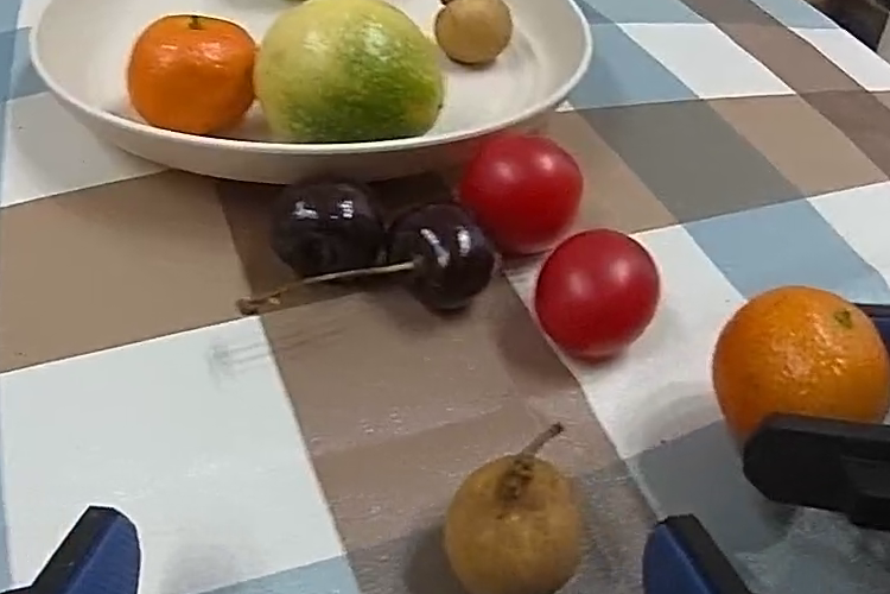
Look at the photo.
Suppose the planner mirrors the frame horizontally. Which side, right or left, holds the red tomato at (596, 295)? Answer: left
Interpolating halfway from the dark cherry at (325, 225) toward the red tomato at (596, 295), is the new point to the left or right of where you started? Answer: right
